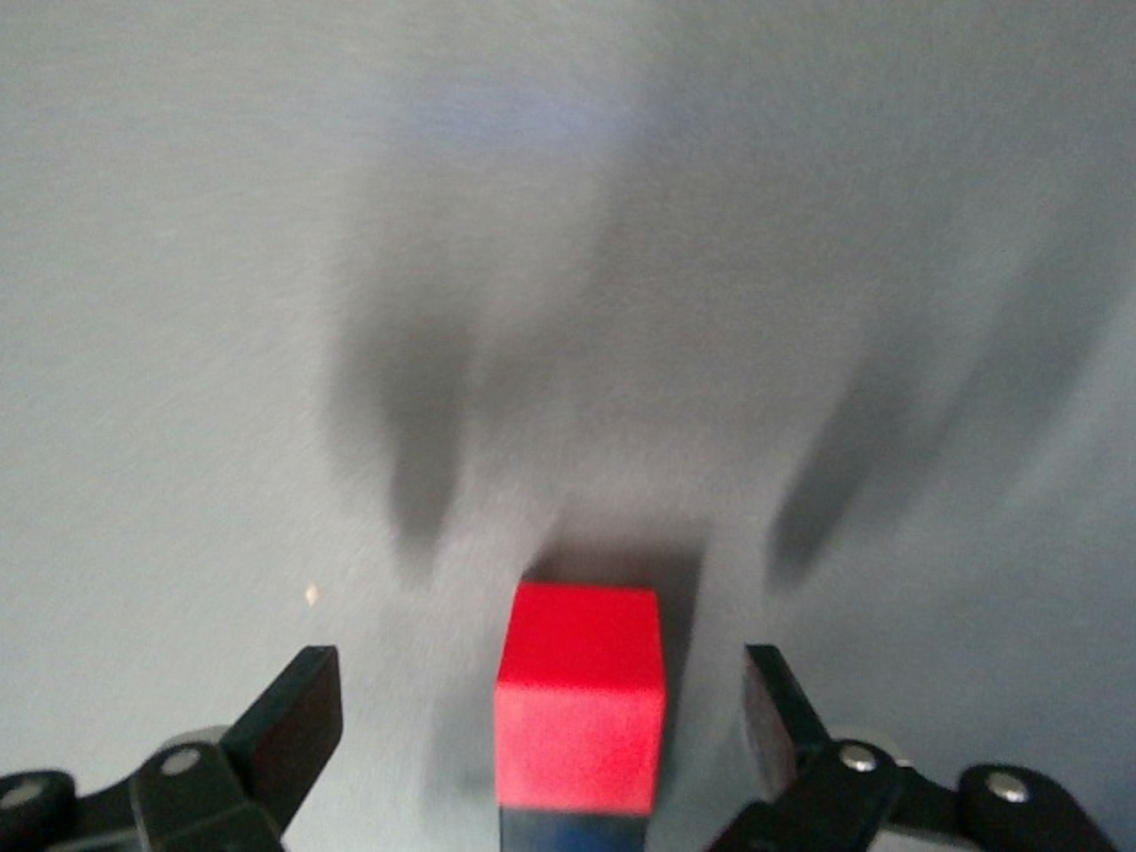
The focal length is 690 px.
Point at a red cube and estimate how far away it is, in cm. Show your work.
Pixel: (581, 694)
Edge pixels: (574, 810), (586, 586)
Apparent size = sqrt((586 - 574)^2 + (810 - 586)^2) = 224 px
Actual size: about 4.8 cm
Depth = focal length * actual size / apparent size = 690 * 4.8 / 224 = 14.8 cm
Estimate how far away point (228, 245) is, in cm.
14.2
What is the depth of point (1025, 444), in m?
0.152
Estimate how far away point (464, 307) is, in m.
0.145
